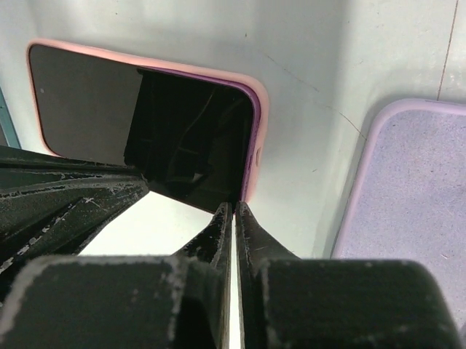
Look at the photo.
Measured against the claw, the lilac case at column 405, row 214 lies right.
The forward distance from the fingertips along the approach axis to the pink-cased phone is 4.0cm.
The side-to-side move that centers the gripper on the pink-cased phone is 0.5cm to the right.
